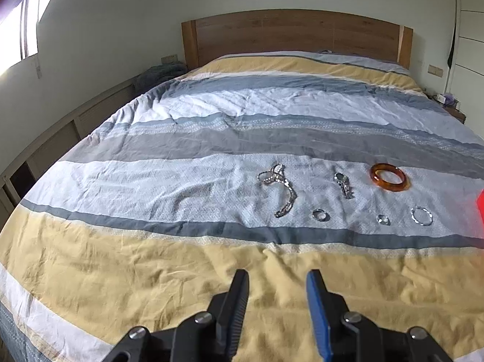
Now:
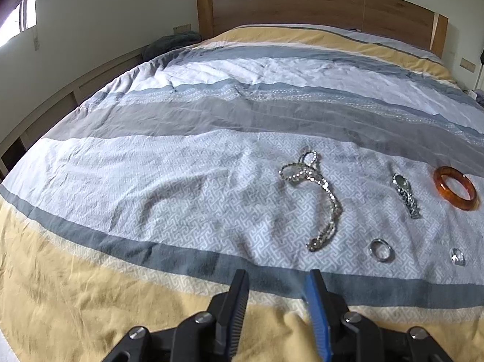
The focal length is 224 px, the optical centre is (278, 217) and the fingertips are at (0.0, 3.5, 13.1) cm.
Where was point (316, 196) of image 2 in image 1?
[281, 189]
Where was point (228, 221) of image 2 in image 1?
[228, 207]
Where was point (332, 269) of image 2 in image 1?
[289, 225]
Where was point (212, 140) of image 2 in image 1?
[213, 161]
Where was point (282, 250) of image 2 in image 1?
[260, 217]
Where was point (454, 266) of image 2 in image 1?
[378, 225]
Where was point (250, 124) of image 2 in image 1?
[238, 148]
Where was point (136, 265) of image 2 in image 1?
[172, 236]
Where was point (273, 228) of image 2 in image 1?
[255, 207]
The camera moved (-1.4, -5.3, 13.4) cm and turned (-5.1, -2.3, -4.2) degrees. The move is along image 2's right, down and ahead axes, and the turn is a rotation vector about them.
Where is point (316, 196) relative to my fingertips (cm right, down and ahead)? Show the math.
In image 1: (281, 189)
Lens distortion: small
With the camera's turn undone = (281, 189) rotated by (5.1, 2.3, 4.2) degrees = (293, 169)
Parallax in y = 169 - 196 = -27 px
Pixels from centre = 169 - 217 = -48 px
Depth = (focal length * move down - pixels from centre * move ahead) / parallax = (224 * (-5.3) - (-48) * 13.4) / (-27) = (-1187.2 - (-643.2)) / (-27) = -544 / (-27) = 20.1 cm
Right of the camera = (x - centre x) * depth / focal length = (316 - 278) * 20.1 / 224 = 3.4 cm
Down from the camera = (y - centre y) * depth / focal length = (196 - 217) * 20.1 / 224 = -1.9 cm
Offset = (right, down, depth) - fingertips = (3.4, -1.9, 20.1) - (0.0, 3.5, 13.1) = (3.4, -5.4, 7.0) cm
Would the fingertips close on that exact spot? no
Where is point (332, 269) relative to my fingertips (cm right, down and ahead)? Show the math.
In image 1: (289, 225)
Lens distortion: small
With the camera's turn undone = (289, 225) rotated by (5.1, 2.3, 4.2) degrees = (298, 206)
Parallax in y = 206 - 269 = -63 px
Pixels from centre = 206 - 217 = -11 px
Depth = (focal length * move down - pixels from centre * move ahead) / parallax = (224 * (-5.3) - (-11) * 13.4) / (-63) = (-1187.2 - (-147.4)) / (-63) = -1039.8 / (-63) = 16.5 cm
Right of the camera ~ 4.2 cm
Down from the camera ~ 4.0 cm
Offset = (right, down, depth) - fingertips = (4.2, 4.0, 16.5) - (0.0, 3.5, 13.1) = (4.2, 0.5, 3.4) cm
Would the fingertips close on that exact spot? no
